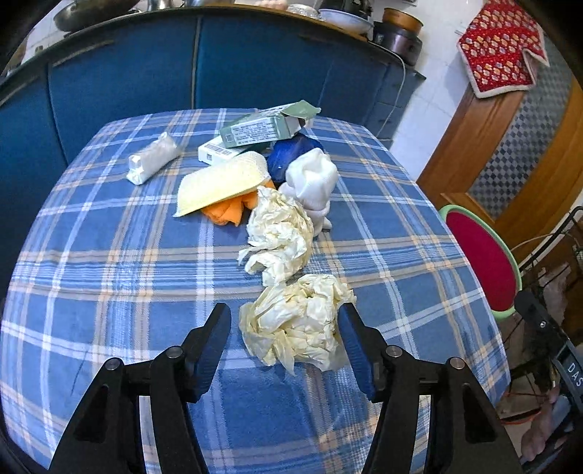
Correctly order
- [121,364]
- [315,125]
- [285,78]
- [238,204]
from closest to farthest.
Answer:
[121,364], [238,204], [315,125], [285,78]

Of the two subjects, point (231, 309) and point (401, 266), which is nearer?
point (231, 309)

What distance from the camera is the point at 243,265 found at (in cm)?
17.1

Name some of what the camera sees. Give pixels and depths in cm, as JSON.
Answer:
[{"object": "white box", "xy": [215, 151], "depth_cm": 22.9}, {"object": "plaid tablecloth", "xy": [109, 263], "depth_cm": 14.7}, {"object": "crumpled cream paper wad", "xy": [297, 325], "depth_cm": 11.7}, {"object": "orange scrap", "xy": [226, 212], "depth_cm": 18.1}, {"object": "green carton", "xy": [262, 128], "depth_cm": 19.9}, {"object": "silvery packet", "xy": [153, 159], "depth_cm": 20.4}]

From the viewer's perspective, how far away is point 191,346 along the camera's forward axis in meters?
0.077

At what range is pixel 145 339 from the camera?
12.2 centimetres

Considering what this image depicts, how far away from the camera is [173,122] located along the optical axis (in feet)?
1.006

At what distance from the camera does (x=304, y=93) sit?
0.652 meters

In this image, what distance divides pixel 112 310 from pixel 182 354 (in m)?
0.105

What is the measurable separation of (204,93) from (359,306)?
0.615 m

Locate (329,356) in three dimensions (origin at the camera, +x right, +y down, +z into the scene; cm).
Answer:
(2.4, 5.9, 11.2)

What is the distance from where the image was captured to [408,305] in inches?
6.89

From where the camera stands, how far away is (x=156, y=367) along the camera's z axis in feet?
0.204

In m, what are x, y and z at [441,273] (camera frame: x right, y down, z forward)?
(0.171, 0.027, 0.204)

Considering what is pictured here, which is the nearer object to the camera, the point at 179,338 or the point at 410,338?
the point at 179,338

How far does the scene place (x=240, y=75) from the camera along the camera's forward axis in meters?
0.479

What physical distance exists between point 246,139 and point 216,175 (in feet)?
0.215

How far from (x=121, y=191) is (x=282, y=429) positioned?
0.267 meters
